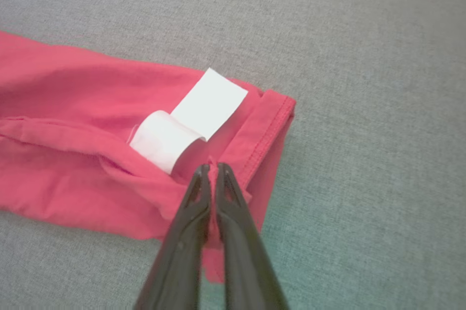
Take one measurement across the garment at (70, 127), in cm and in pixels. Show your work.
Physical span ≈ 11.9 cm
Edges: (42, 220), (93, 52)
Span in the image = √((93 - 42)² + (220 - 52)²) = 176 px
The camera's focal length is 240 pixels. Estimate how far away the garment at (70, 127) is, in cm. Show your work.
Depth = focal length · physical span / span in the image = 240 · 11.9 / 176 = 16.2 cm
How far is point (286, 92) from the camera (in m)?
0.177
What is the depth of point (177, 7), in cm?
21.6
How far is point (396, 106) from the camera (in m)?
0.169
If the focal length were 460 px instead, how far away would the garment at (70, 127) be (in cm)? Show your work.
Depth = focal length · physical span / span in the image = 460 · 11.9 / 176 = 31.1 cm
